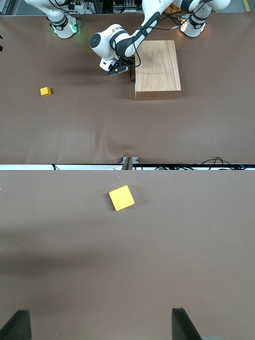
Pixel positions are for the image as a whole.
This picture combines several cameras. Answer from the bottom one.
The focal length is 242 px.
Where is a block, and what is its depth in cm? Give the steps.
Location: (121, 197)
Edges: (110, 202), (131, 193)
Apparent size = √((131 − 110)² + (202 − 193)²) = 23 px
Real size ≈ 5.6 cm
Distance from the camera = focal length × real size ÷ apparent size = 242 × 5.6 ÷ 23 = 58.9 cm
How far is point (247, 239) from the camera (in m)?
0.661
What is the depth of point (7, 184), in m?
0.637
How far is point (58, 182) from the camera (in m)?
0.635
